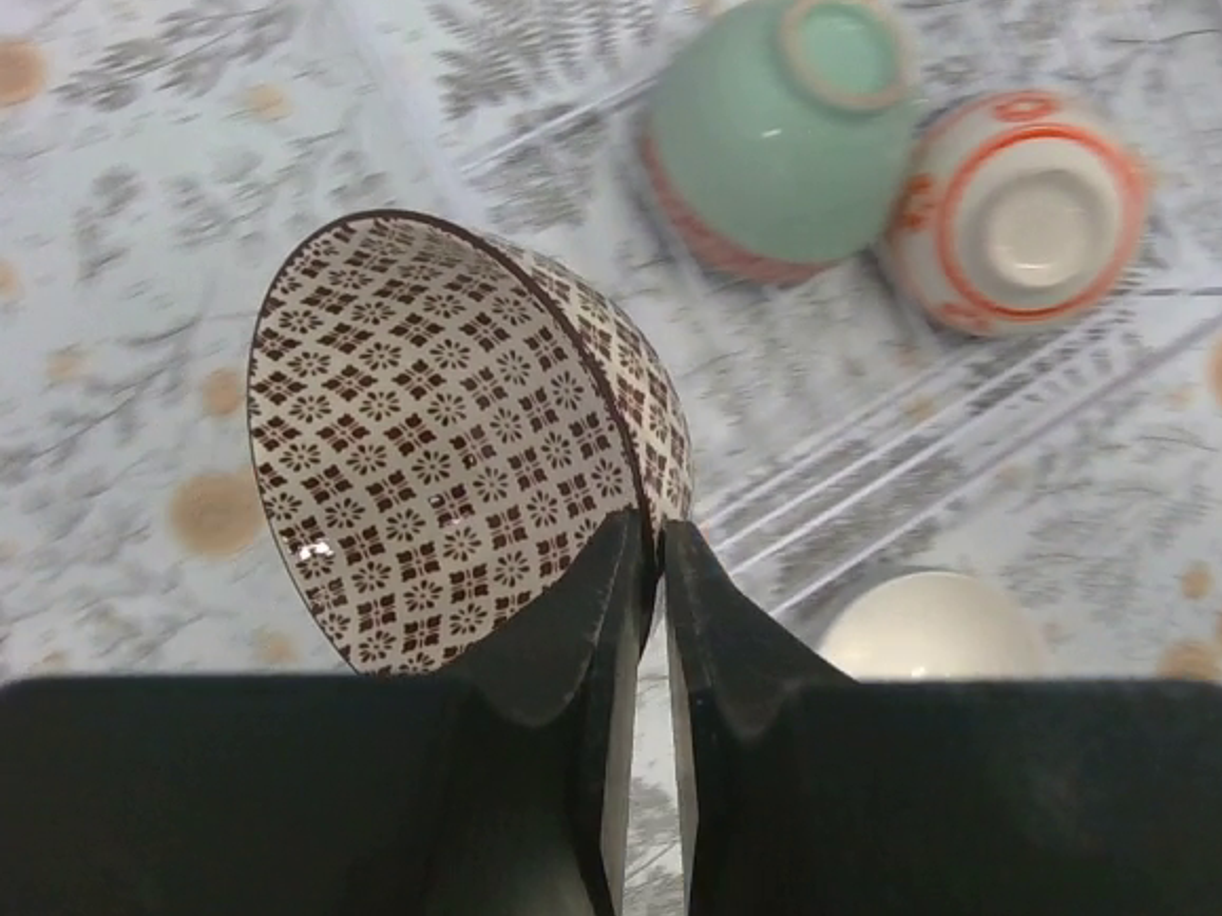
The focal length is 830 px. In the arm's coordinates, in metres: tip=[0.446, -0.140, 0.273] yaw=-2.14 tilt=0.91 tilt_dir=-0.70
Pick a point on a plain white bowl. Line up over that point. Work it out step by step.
Plain white bowl: at (931, 625)
Where the gripper would land: (651, 534)
Gap right in the image: about 0.172 m
Gap up in the image: about -0.068 m
Image right, in the arm's axes = (cos(yaw), sin(yaw)) = (cos(-2.14), sin(-2.14)) = (-0.539, -0.842)
Image up, in the arm's axes = (-sin(yaw), cos(yaw)) = (0.842, -0.539)
Move = gap right * image right + gap up * image up = 0.172 * (-0.539, -0.842) + (-0.068) * (0.842, -0.539) = (-0.150, -0.108) m
Target = tip + move = (0.446, -0.140) + (-0.150, -0.108) = (0.296, -0.248) m
Length of the move = sqrt((-0.150)^2 + (-0.108)^2) = 0.185 m
Lined up before the move (within 0.02 m)? 0.185 >= 0.02, so no
